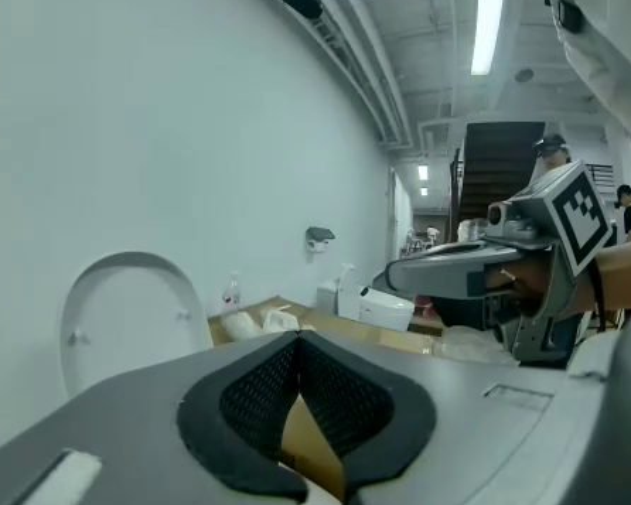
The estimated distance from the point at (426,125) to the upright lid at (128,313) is 338 cm.
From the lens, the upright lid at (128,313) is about 36 cm away.
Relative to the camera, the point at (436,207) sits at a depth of 481 cm.
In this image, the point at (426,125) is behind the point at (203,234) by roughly 171 cm.
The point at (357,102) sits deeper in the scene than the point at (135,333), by 171 cm.
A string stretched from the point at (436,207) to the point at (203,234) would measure 537 cm.
